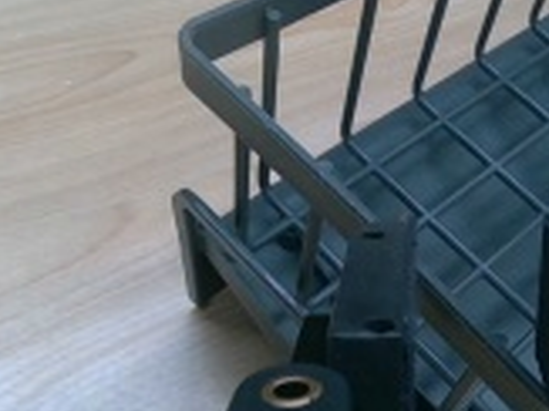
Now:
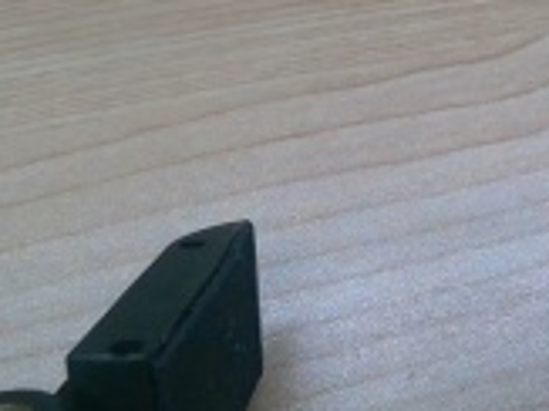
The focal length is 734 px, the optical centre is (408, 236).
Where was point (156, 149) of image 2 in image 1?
out of view
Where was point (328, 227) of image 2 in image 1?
out of view
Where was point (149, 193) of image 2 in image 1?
out of view
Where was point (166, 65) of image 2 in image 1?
out of view
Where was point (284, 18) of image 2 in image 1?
out of view
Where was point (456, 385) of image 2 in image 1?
out of view
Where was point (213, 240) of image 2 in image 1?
on the gripper
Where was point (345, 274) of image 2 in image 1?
out of view
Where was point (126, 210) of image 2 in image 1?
out of view
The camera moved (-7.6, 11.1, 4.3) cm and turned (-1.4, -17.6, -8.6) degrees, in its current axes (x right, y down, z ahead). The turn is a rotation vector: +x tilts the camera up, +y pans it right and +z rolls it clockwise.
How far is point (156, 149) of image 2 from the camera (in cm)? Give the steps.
In image 1: out of view, so can't triangulate
Depth ≈ 12.8 cm
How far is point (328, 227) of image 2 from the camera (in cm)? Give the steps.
In image 1: out of view, so can't triangulate
Depth ≈ 12.1 cm
